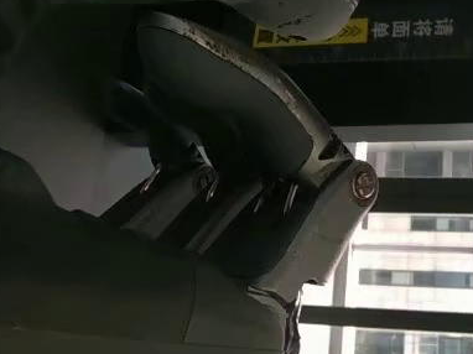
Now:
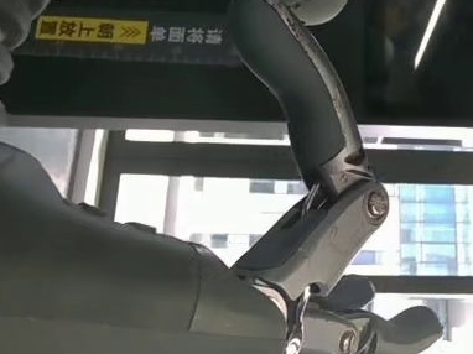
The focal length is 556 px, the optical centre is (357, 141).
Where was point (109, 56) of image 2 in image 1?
[327, 59]
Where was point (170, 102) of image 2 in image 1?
[399, 106]
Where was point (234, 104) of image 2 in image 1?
out of view
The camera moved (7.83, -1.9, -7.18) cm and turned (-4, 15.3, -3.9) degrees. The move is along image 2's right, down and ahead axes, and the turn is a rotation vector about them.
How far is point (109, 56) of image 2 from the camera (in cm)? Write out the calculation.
Match in image 1: (327, 59)
Lens distortion: small
With the camera's turn undone = (327, 59) rotated by (4, -15.3, 3.9) degrees = (178, 6)
Parallax in x = 178 - 109 = 69 px
Pixels from centre = 178 - 357 = -179 px
Depth = (focal length * move right - pixels from centre * move ahead) / parallax = (556 * 7.83 - (-179) * (-7.18)) / 69 = (4353.48 - 1285.22) / 69 = 3068.26 / 69 = 44.5 cm
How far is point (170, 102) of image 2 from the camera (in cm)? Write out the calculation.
Match in image 1: (399, 106)
Lens distortion: small
With the camera's turn undone = (399, 106) rotated by (4, -15.3, 3.9) degrees = (253, 64)
Parallax in x = 253 - 170 = 83 px
Pixels from centre = 253 - 357 = -104 px
Depth = (focal length * move right - pixels from centre * move ahead) / parallax = (556 * 7.83 - (-104) * (-7.18)) / 83 = (4353.48 - 746.72) / 83 = 3606.76 / 83 = 43.5 cm
